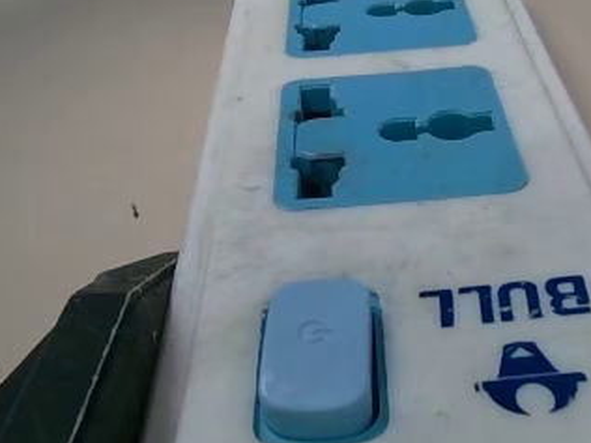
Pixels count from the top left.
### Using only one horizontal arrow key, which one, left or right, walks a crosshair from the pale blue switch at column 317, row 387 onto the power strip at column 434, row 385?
Right.

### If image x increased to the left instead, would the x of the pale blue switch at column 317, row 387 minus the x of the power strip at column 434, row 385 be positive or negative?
Positive.

